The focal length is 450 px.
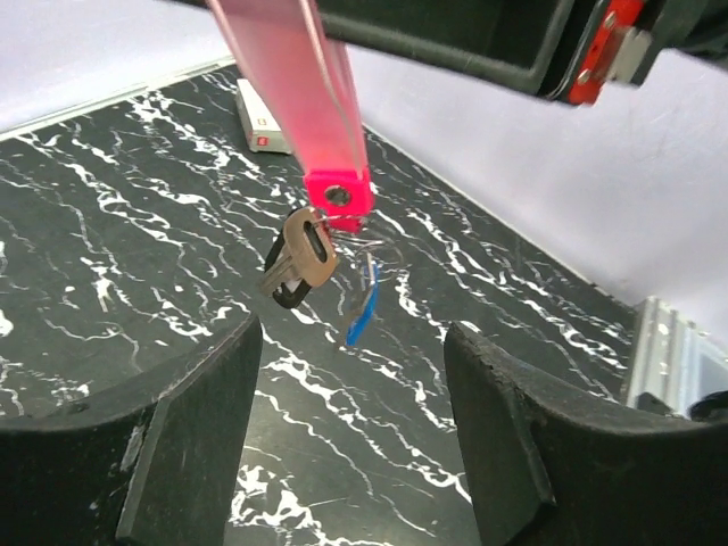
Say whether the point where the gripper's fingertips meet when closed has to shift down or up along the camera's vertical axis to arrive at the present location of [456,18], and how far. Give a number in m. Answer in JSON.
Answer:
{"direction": "up", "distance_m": 0.071}

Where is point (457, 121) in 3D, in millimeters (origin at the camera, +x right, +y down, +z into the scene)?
(153, -231, 665)

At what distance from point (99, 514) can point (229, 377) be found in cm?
5.3

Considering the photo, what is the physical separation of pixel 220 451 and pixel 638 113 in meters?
0.624

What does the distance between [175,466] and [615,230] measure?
26.97 inches

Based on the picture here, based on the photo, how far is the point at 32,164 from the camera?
1.497 ft

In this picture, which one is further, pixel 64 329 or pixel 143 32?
pixel 143 32

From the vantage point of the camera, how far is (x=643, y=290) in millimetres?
658

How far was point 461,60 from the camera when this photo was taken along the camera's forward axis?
87 mm

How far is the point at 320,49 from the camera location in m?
0.085

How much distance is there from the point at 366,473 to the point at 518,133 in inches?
19.58

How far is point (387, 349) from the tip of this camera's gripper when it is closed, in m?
0.318

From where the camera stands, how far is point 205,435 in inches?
3.82

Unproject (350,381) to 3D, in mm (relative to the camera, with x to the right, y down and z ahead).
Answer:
(-5, 100, 424)

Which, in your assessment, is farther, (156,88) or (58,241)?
(156,88)

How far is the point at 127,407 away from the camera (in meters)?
0.076

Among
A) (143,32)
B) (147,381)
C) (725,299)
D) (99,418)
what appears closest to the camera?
(99,418)

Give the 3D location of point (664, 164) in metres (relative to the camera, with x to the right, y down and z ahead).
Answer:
(0.388, -0.140, 0.554)

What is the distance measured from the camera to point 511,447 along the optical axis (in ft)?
0.280

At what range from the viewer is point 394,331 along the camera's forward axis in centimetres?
47.6

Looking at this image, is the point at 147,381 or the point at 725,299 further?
the point at 725,299

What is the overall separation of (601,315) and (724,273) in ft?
0.555

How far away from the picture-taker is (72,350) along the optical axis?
0.360 metres

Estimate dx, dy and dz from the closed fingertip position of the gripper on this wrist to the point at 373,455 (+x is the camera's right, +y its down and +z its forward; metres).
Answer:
(0.017, 0.138, 0.239)

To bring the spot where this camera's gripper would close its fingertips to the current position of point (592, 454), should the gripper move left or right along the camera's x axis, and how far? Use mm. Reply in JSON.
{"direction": "right", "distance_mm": 32}

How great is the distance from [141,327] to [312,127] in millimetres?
345

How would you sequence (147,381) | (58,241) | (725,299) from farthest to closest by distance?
(725,299) → (58,241) → (147,381)
